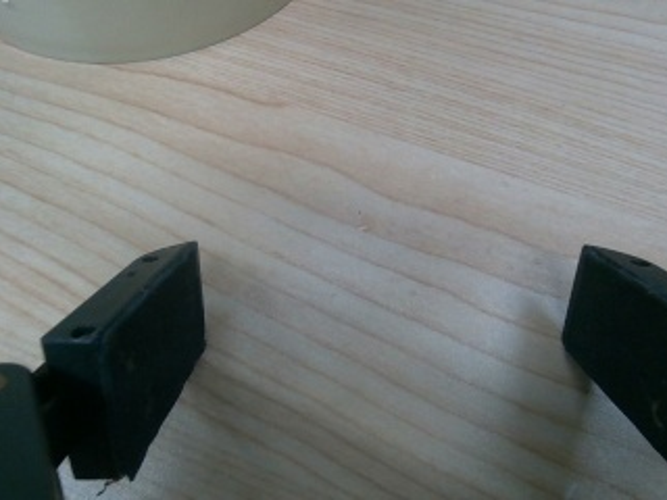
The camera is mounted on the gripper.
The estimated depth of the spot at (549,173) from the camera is 5 in.
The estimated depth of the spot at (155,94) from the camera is 5 in.
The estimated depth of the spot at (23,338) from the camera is 4 in.
